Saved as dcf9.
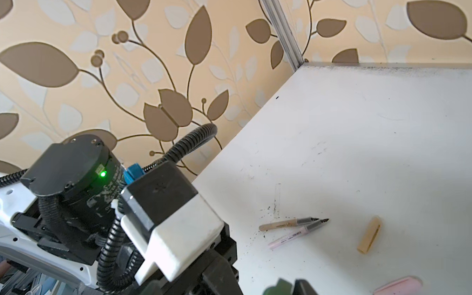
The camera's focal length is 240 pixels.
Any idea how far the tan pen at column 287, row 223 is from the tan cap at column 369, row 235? around 14.0 cm
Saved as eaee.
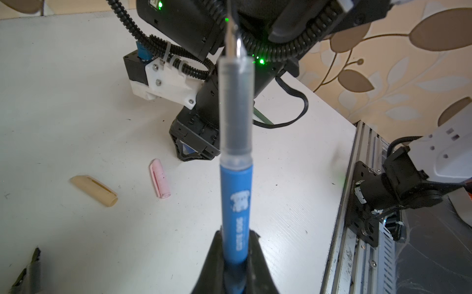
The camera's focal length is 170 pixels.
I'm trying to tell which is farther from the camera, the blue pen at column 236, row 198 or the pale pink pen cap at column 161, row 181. the pale pink pen cap
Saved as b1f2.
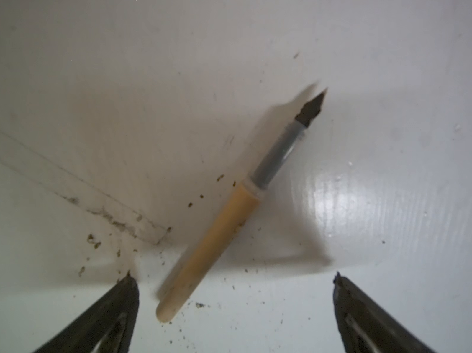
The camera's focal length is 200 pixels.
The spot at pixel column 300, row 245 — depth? around 9.9 cm
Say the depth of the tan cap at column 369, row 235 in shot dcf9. around 36.4 cm
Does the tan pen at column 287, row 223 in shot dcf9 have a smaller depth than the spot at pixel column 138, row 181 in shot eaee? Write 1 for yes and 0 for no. 0
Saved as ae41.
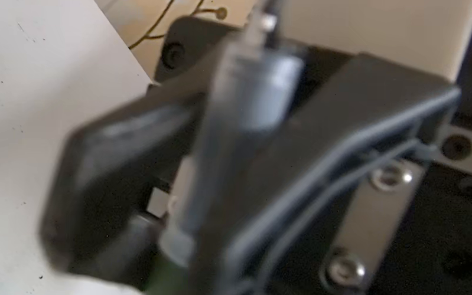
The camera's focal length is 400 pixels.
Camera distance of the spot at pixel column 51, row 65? around 38.5 cm
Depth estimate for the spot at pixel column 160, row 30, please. around 63.7 cm
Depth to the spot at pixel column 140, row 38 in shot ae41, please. around 64.1 cm
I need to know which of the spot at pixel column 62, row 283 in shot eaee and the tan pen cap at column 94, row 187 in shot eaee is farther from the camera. the tan pen cap at column 94, row 187 in shot eaee
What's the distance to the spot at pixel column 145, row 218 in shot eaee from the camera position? around 22.3 cm
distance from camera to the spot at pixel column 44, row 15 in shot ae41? around 41.2 cm
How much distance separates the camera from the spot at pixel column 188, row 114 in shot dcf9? around 77.0 cm
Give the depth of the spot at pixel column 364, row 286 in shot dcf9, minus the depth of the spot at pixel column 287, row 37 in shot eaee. 22.1 cm
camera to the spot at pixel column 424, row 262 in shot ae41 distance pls around 10.4 cm
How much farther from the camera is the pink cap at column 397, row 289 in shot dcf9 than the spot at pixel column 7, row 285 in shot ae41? 7.4 cm
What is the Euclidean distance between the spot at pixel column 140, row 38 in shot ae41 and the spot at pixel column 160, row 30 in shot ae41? around 3.5 cm
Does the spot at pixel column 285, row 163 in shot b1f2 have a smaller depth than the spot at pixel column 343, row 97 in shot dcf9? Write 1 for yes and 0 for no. 1
